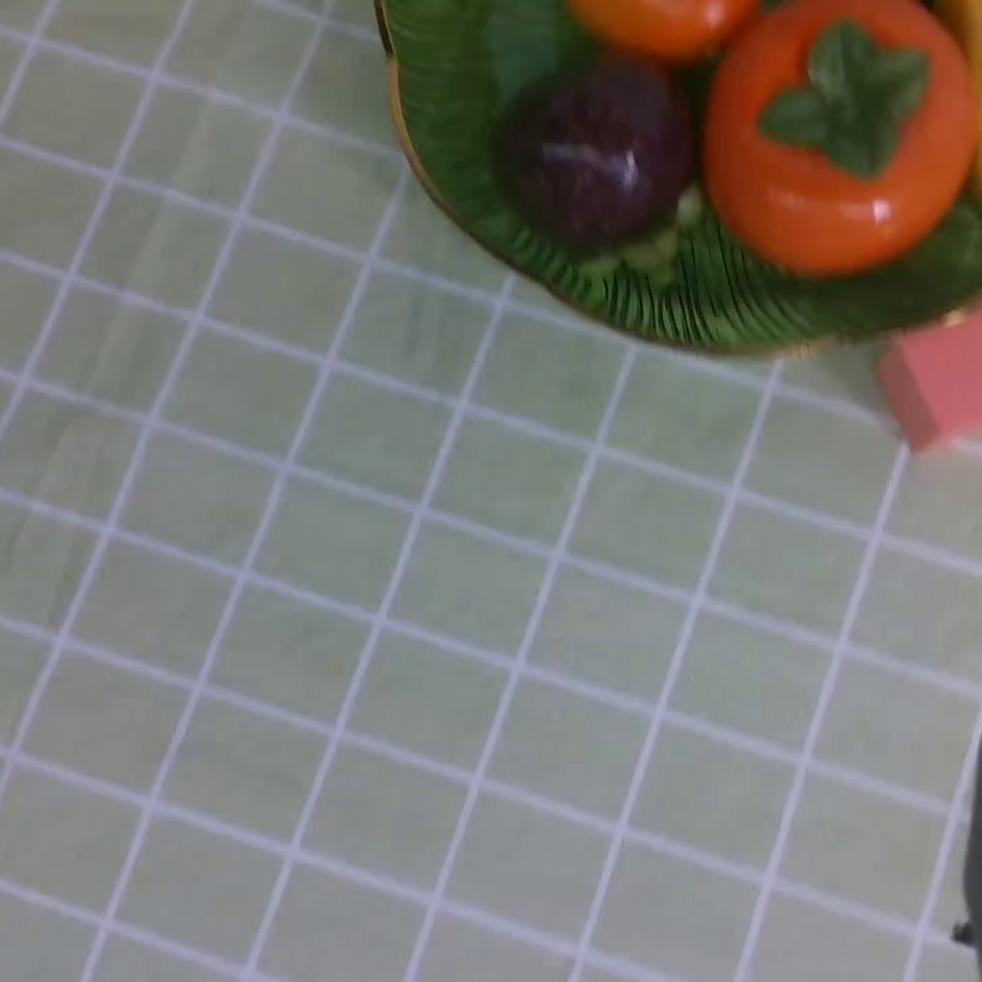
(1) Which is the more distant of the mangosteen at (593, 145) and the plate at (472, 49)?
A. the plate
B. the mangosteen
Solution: A
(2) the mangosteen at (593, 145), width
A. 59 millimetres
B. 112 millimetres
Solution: A
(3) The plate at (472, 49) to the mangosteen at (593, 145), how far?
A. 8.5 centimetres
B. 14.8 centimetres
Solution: A
